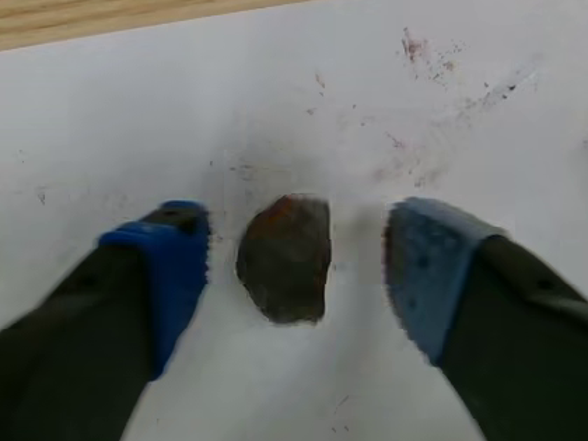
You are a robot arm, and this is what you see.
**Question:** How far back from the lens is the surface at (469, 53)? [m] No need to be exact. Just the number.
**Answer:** 0.12

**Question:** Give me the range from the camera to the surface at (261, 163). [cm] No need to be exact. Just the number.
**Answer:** 12

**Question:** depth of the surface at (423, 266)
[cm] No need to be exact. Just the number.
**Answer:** 12

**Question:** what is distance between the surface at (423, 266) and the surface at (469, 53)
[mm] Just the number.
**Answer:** 46

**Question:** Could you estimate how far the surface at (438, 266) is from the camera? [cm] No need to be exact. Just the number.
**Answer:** 12

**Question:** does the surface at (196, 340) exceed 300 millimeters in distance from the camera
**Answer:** No.

